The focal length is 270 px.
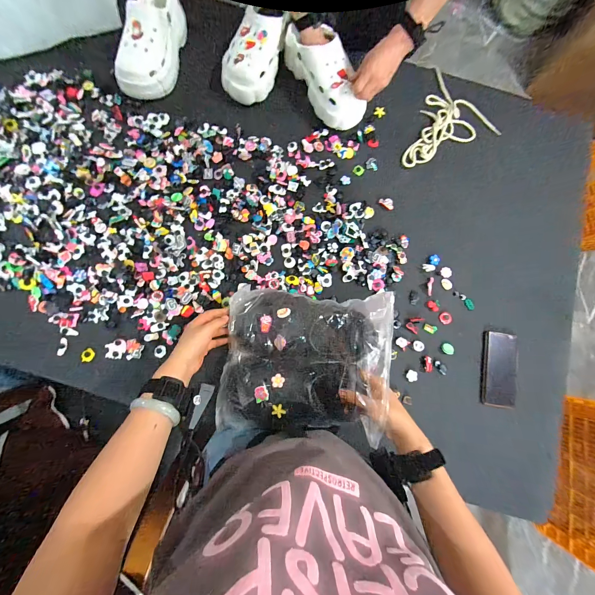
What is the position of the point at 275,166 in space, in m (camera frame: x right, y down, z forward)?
(-0.051, -0.307, 0.631)

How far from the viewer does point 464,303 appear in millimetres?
617

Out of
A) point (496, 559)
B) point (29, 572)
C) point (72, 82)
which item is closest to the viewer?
point (29, 572)

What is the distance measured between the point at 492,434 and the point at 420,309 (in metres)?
0.290

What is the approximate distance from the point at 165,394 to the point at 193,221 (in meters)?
0.373

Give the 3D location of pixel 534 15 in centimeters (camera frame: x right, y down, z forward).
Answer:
(136.7, -162.8, 155.6)

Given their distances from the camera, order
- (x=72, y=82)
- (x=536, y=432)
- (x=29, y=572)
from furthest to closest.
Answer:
(x=72, y=82) → (x=536, y=432) → (x=29, y=572)

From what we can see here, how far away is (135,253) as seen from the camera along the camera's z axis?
22.70 inches

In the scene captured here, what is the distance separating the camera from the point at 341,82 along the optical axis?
23.64 inches

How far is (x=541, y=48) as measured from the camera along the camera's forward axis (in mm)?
1568

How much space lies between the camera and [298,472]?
0.291 m

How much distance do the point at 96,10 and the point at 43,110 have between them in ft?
0.812

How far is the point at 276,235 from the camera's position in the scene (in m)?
0.610

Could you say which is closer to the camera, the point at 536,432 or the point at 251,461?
the point at 251,461

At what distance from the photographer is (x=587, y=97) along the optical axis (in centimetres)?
137.5

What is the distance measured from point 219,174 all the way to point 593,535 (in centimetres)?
188.2

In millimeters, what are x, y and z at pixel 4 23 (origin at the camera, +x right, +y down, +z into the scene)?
(-592, -553, 545)

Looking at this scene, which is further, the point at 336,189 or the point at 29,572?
the point at 336,189

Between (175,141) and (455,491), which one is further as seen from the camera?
(175,141)

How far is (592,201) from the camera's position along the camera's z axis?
1.245 m

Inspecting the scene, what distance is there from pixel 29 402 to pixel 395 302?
47.76 inches

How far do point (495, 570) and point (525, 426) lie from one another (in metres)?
0.349

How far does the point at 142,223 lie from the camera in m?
0.577
